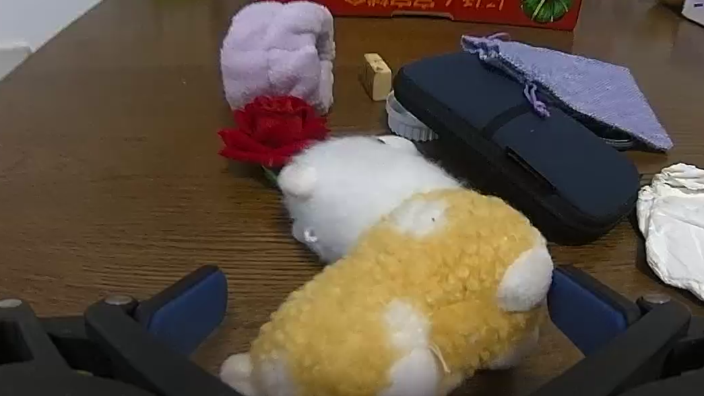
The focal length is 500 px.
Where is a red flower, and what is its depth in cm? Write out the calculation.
Position in the image: (275, 126)
Endpoints: (227, 157), (309, 105)
Span in pixels = √((309 − 227)² + (157 − 105)²) = 97 px
Real span ≈ 5.0 cm
Depth = focal length × real span ÷ span in pixels = 500 × 5.0 ÷ 97 = 25.8 cm
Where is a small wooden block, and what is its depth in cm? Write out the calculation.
Position in the image: (376, 75)
Endpoints: (376, 53), (376, 100)
Span in pixels = 100 − 53 = 47 px
Real span ≈ 3.3 cm
Depth = focal length × real span ÷ span in pixels = 500 × 3.3 ÷ 47 = 35.1 cm
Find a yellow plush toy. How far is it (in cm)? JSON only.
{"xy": [436, 297], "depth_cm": 13.4}
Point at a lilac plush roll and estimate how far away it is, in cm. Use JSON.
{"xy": [275, 48], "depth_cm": 26.2}
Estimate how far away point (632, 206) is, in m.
0.226
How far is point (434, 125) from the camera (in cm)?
25.8
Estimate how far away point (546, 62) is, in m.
0.339
